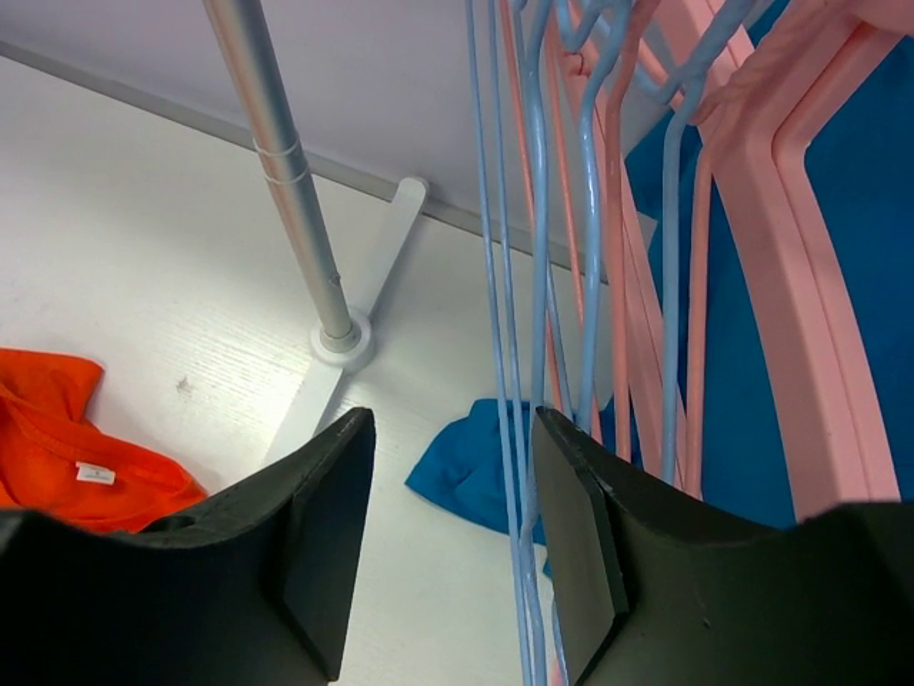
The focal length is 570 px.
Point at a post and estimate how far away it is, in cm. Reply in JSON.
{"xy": [239, 22], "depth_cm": 20.2}
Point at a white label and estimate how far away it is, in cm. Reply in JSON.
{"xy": [90, 472], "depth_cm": 44.2}
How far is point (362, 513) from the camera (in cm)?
12.9
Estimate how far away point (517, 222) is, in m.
0.59
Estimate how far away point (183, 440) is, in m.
0.49
